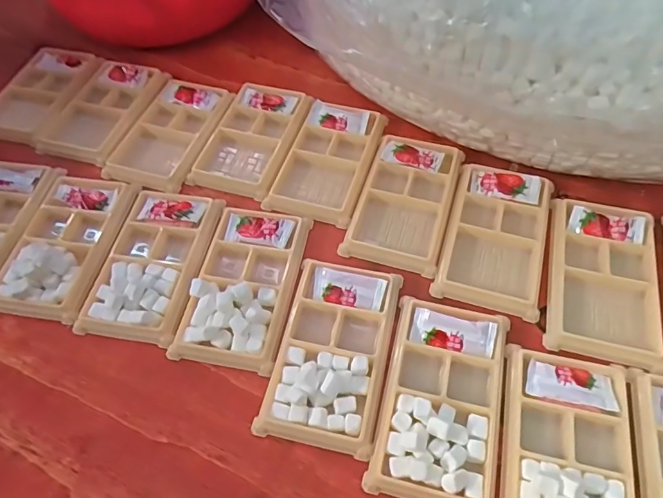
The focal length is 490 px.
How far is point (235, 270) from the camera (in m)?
0.37
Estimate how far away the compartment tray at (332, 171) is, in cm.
45.4
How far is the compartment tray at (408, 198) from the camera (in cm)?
42.5
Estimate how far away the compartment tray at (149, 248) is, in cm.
39.7
